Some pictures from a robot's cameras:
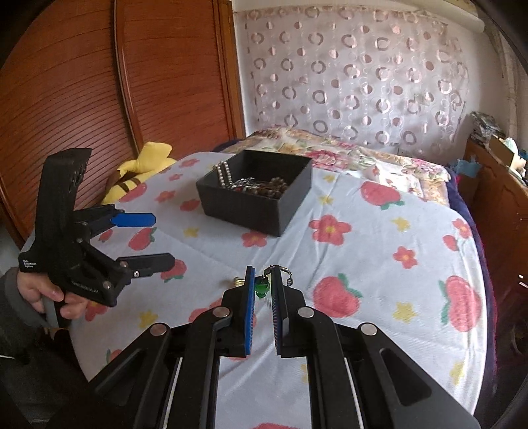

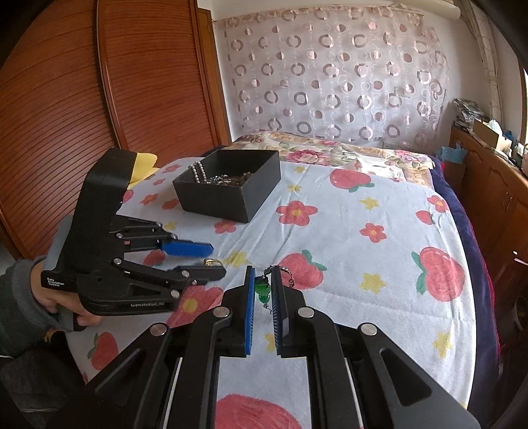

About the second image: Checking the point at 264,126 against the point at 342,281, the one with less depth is the point at 342,281.
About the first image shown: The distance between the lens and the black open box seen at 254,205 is 23.7 centimeters.
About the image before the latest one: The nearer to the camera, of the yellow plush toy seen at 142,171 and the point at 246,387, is the point at 246,387.
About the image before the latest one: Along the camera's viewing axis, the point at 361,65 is 127.8 centimeters out.
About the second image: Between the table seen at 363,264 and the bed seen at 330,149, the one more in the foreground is the table.
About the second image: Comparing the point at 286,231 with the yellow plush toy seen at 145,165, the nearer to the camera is the point at 286,231.
